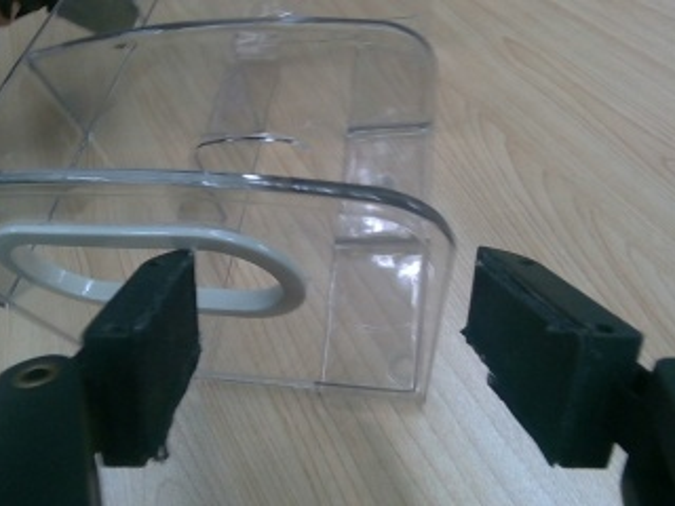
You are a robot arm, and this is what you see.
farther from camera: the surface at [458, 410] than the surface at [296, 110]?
no
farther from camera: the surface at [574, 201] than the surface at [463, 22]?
no
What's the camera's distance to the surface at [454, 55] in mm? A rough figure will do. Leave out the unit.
308
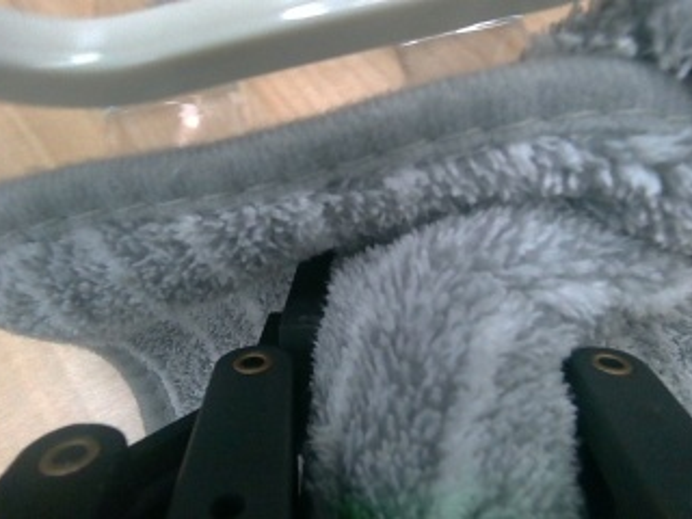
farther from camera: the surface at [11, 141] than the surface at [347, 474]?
yes
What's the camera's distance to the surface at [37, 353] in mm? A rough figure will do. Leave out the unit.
139
